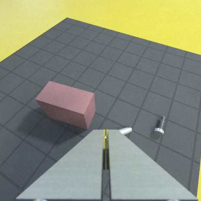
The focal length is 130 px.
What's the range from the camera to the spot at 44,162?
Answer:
The camera is 0.161 m from the spot at 44,162.
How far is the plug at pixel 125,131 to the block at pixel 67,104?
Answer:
They're about 0.082 m apart.
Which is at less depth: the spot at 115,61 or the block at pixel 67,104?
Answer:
The block at pixel 67,104, by the look of it.
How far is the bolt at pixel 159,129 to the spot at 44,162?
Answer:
The distance is about 0.150 m.
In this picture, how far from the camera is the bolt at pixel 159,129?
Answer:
I'd estimate 0.169 m.
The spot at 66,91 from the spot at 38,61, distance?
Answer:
Around 0.147 m.
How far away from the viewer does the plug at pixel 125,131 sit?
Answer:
It's about 0.172 m away.
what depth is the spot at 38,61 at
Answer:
Looks like 0.267 m.
